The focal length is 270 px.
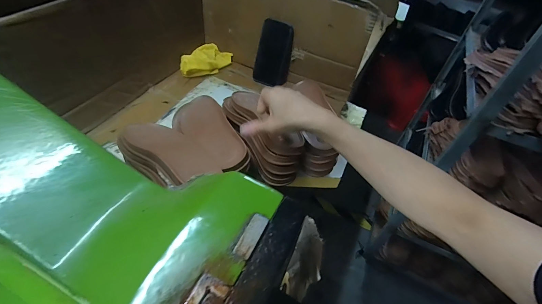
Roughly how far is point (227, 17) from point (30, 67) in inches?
19.07

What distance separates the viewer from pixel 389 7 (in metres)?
1.34

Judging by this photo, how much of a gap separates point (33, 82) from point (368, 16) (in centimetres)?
67.1

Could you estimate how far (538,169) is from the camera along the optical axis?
24.23 inches

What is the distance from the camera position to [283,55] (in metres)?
0.73

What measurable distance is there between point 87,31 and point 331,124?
534 millimetres

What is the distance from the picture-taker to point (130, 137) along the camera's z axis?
0.46 m

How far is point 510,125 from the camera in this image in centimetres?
53.9

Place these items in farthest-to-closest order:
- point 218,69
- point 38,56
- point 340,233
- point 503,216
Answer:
point 340,233 > point 218,69 > point 38,56 > point 503,216

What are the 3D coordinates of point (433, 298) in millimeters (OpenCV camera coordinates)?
(657, 594, 1078)

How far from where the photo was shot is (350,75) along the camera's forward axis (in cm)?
68.4

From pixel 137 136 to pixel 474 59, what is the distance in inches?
31.28

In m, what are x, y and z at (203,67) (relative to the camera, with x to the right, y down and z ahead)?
(-0.187, -0.237, 0.740)

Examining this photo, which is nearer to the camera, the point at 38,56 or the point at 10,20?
the point at 10,20

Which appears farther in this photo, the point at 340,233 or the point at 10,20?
the point at 340,233

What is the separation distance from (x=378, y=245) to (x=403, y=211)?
0.81m

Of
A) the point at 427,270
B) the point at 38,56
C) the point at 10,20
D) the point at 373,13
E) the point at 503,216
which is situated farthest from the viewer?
the point at 427,270

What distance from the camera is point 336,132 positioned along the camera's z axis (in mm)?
355

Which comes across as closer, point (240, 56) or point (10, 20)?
point (10, 20)

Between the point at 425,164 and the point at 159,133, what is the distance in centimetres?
45.0

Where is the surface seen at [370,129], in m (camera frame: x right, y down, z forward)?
(0.801, -0.181, 2.137)

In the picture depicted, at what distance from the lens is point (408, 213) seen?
0.35 m

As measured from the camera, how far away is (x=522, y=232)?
0.883 feet
